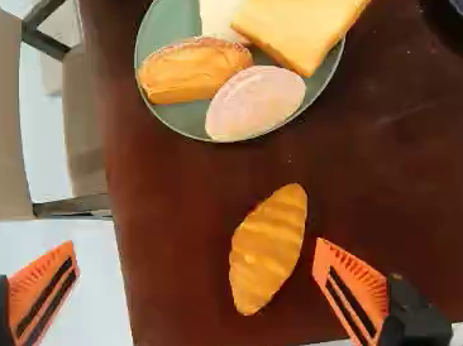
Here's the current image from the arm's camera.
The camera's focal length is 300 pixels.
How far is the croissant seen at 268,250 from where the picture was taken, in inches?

11.5 inches.

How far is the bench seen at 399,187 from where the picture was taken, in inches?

11.9 inches.

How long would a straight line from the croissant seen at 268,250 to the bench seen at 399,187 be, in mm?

149 millimeters.

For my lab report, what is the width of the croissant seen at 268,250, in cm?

7.0 centimeters.

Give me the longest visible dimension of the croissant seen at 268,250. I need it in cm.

12.8 centimeters.

